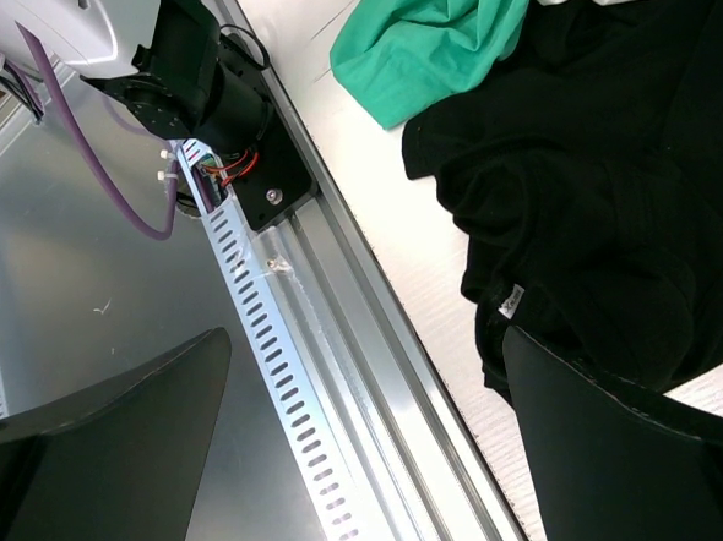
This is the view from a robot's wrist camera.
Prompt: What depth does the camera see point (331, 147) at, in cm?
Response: approximately 39.6 centimetres

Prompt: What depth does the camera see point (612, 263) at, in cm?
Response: approximately 21.9 centimetres

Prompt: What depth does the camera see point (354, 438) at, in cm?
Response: approximately 33.9 centimetres

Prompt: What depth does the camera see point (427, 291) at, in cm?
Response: approximately 33.5 centimetres

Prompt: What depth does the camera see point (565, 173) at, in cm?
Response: approximately 24.2 centimetres

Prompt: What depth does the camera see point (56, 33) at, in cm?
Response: approximately 27.2 centimetres

